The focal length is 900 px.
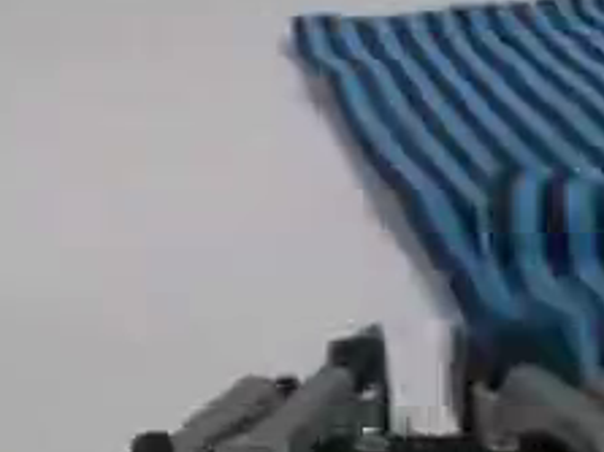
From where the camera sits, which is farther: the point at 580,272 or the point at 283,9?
the point at 283,9

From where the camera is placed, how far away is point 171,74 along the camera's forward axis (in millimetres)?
418

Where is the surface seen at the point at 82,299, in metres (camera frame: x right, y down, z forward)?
(-0.069, 0.023, 0.293)

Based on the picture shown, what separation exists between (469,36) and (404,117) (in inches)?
3.40

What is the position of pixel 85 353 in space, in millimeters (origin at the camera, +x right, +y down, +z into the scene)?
(-63, 37, 274)

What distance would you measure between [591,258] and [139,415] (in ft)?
0.478

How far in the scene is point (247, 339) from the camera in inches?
10.75

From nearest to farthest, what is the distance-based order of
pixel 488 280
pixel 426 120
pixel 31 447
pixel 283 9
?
pixel 31 447
pixel 488 280
pixel 426 120
pixel 283 9

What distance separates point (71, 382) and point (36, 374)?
12 mm

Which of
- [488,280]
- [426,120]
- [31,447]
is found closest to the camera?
[31,447]

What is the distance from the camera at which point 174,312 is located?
0.286 m

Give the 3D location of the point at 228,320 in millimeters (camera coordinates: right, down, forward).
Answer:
(-22, 28, 280)

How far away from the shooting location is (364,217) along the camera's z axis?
31.8 cm

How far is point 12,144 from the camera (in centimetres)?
37.6

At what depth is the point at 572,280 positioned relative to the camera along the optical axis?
27.6cm

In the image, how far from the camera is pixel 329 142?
36.2cm

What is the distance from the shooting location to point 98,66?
43.0 centimetres

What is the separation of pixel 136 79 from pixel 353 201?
0.142 m

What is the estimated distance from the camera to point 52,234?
0.323 meters

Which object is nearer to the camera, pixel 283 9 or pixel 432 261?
pixel 432 261

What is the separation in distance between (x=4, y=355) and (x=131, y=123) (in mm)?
137

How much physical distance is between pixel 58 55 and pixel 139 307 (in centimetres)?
20.0

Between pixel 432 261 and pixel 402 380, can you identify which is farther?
pixel 432 261
